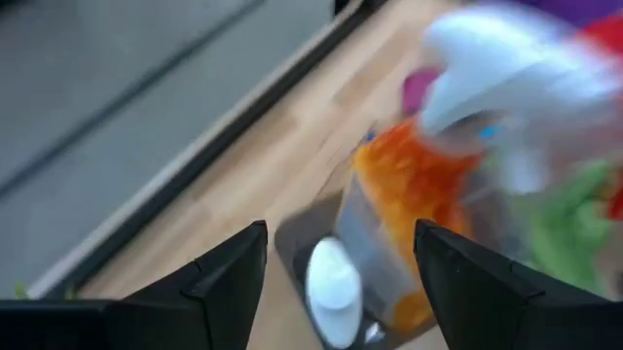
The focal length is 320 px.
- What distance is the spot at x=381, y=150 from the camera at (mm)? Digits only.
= 212
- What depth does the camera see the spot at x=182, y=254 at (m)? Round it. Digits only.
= 0.35
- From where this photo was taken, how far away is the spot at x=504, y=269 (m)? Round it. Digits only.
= 0.07
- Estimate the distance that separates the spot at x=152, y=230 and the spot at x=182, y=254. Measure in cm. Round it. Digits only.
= 5
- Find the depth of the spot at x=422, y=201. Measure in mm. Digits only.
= 193
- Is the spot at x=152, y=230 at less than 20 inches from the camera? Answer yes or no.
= Yes
